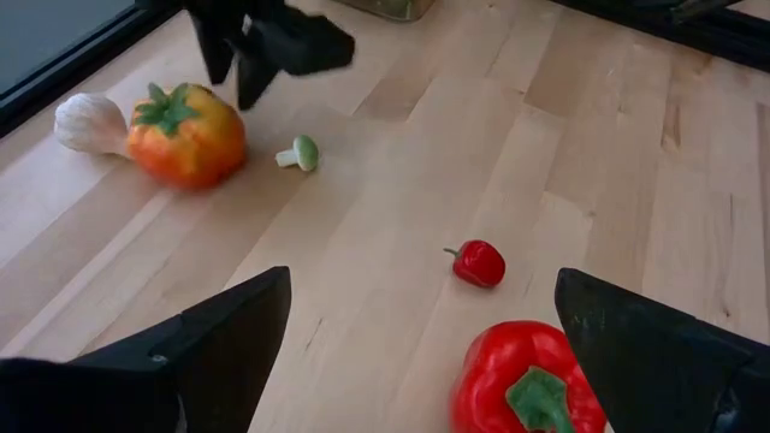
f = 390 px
Input: If the image were rotated 180 degrees, which side of the garlic bulb would the tiny red pepper at (x=479, y=264) be on, left or right?
Options: right | left
Output: left
Input: Which of the tiny red pepper at (x=479, y=264) or the orange-yellow tomato at (x=190, y=155) would leave less free room in a box after being packed?
Options: the tiny red pepper | the orange-yellow tomato
Output: the orange-yellow tomato
Input: If a caption for this image read 'the tiny red pepper at (x=479, y=264) is on the left, the garlic bulb is on the right', would the caption contain an error?
Options: yes | no
Output: yes
Input: If a robot planned a grasp for the orange-yellow tomato at (x=190, y=155) assuming it was the size of the tiny red pepper at (x=479, y=264), would it underestimate or overestimate the object's width?
Options: overestimate | underestimate
Output: underestimate
Input: Would the orange-yellow tomato at (x=190, y=155) be left of centre in a horizontally flipped copy of this image?
Options: yes | no
Output: no
